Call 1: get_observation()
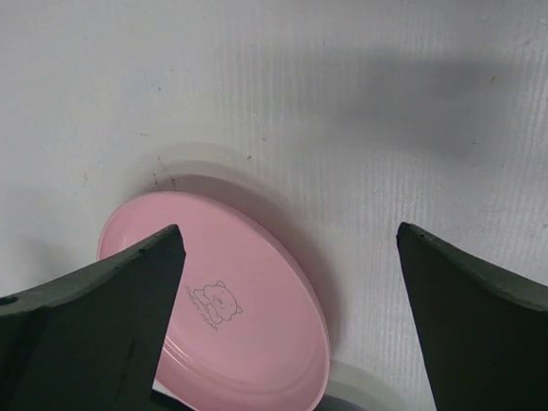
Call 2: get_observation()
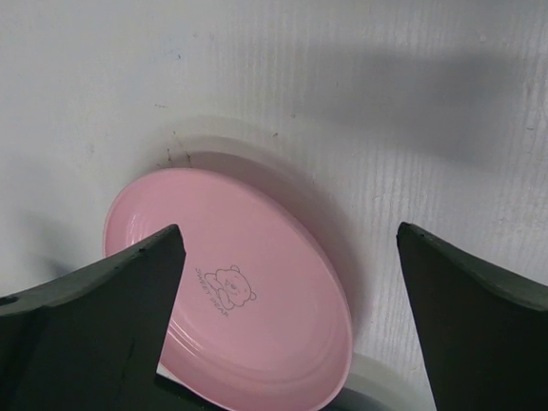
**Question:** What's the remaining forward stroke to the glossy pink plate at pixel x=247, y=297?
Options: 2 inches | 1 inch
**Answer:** 1 inch

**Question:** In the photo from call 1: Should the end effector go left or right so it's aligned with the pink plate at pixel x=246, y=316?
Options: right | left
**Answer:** left

